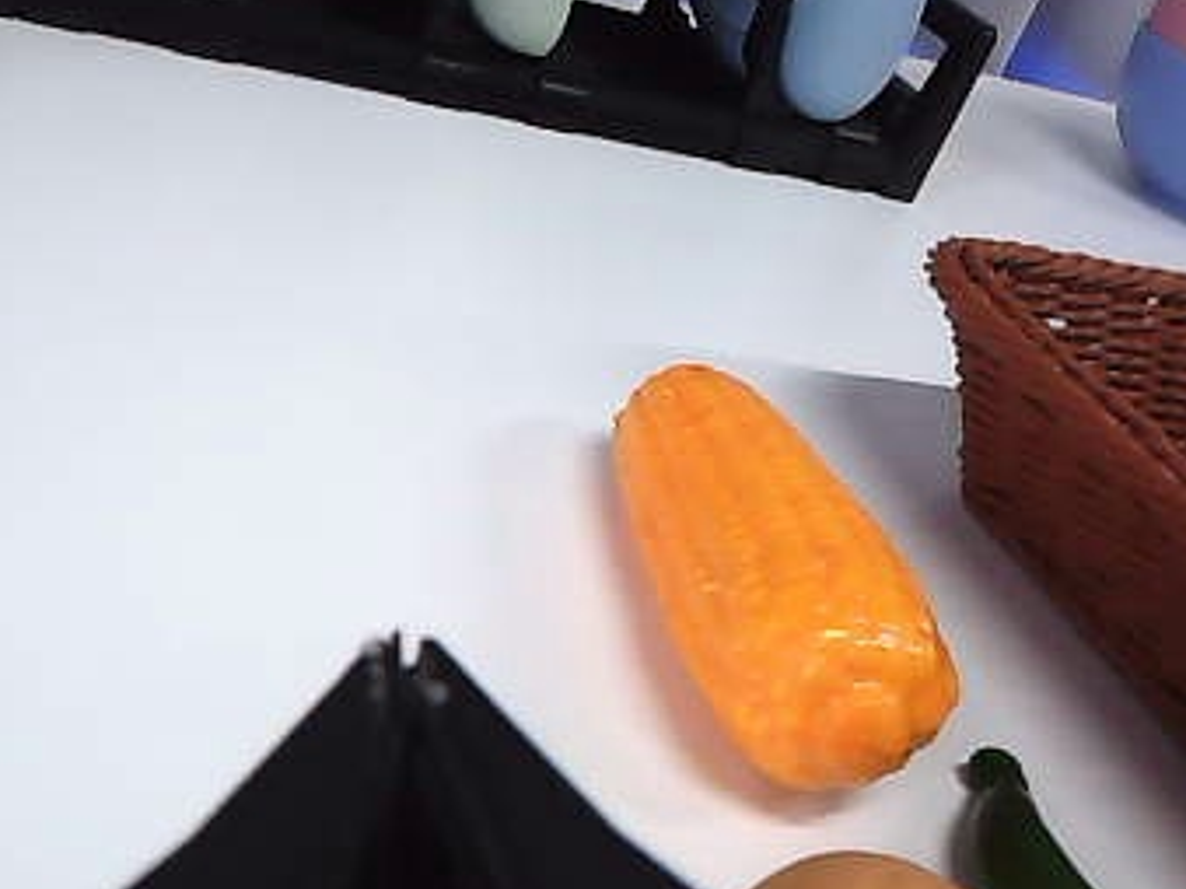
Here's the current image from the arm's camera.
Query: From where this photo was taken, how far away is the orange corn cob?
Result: around 29.4 centimeters
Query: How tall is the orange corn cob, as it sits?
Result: around 4.8 centimeters
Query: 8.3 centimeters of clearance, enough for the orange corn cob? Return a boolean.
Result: true
